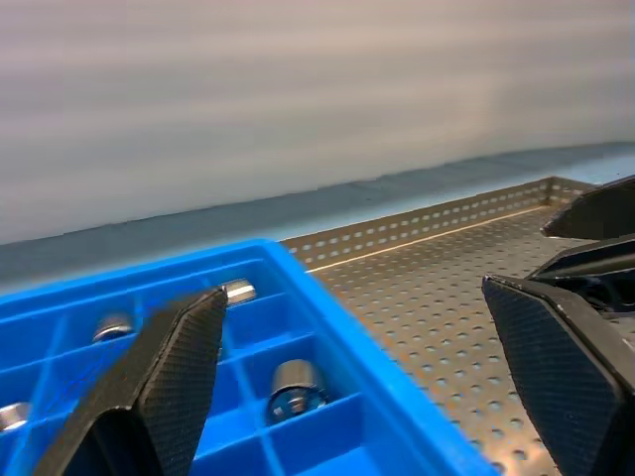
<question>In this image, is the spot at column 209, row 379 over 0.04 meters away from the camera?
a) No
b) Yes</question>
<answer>b)</answer>
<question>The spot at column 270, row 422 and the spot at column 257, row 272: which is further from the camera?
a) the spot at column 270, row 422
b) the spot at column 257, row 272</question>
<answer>b)</answer>
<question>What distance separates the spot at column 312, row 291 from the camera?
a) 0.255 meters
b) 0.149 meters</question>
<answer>a)</answer>
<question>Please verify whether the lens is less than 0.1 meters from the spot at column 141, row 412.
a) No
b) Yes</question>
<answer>b)</answer>
